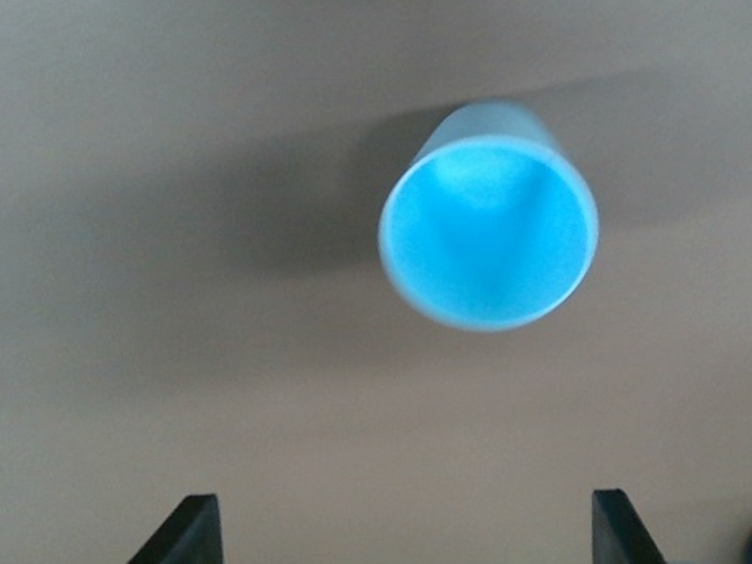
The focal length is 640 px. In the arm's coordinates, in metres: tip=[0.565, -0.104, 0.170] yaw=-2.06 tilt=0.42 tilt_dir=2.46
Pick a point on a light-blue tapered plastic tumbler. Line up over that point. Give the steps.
Light-blue tapered plastic tumbler: at (487, 237)
Where the gripper would land: (440, 298)
Gap right in the image ≈ 0.017 m
Gap up in the image ≈ -0.004 m
Image right, in the arm's axes = (cos(yaw), sin(yaw)) = (cos(-2.06), sin(-2.06)) = (-0.470, -0.883)
Image up, in the arm's axes = (-sin(yaw), cos(yaw)) = (0.883, -0.470)
Move = gap right · image right + gap up · image up = 0.017 · (-0.470, -0.883) + (-0.004) · (0.883, -0.470) = (-0.012, -0.013) m
New position = tip + move = (0.565, -0.104) + (-0.012, -0.013) = (0.553, -0.117) m
Distance to move = √((-0.012)² + (-0.013)²) = 0.018 m
Lined up before moving (within 0.02 m)? 0.018 < 0.02, so yes
